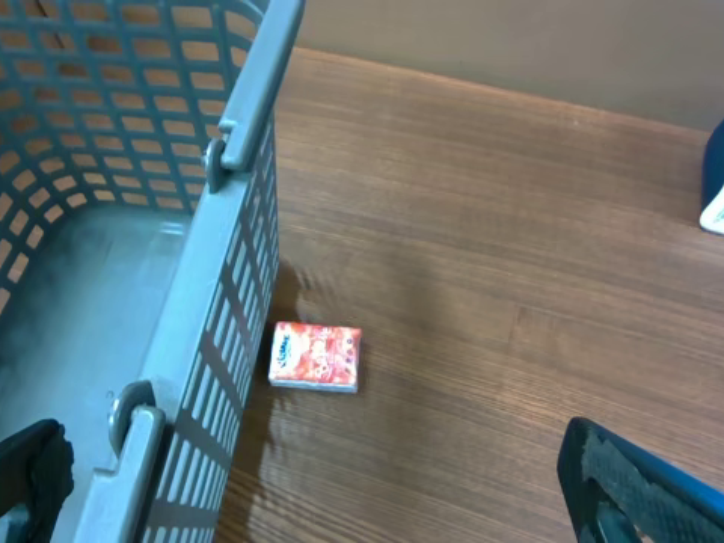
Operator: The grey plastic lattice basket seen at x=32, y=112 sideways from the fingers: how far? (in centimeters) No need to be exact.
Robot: 23 to the left
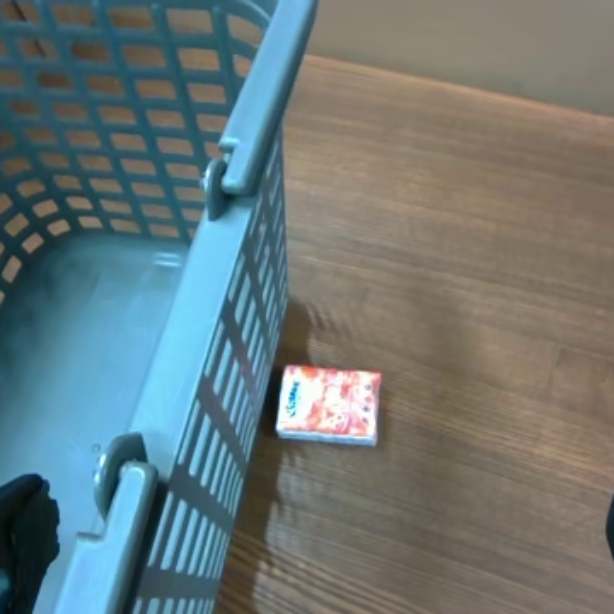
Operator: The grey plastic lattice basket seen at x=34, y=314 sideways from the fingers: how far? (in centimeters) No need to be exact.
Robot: 25 to the left
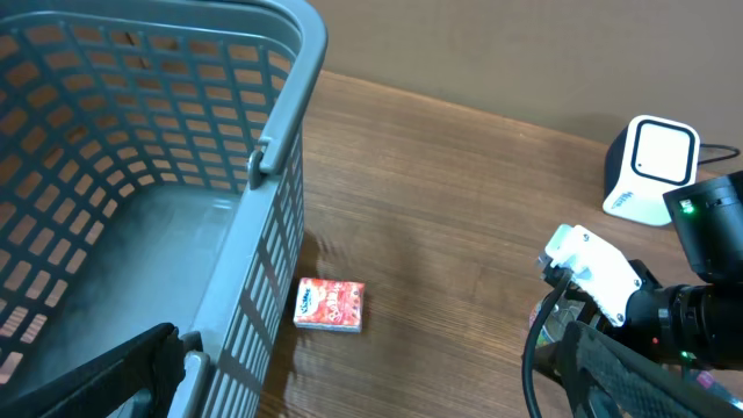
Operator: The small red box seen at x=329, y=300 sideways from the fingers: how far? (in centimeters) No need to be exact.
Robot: 5 to the left
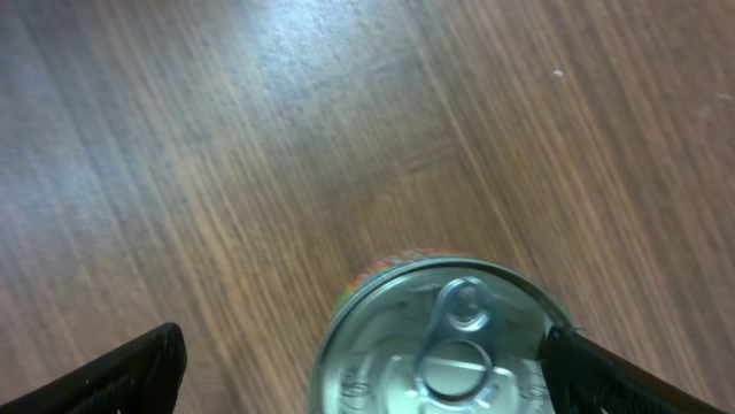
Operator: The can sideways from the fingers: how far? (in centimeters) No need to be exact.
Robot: 2 to the right
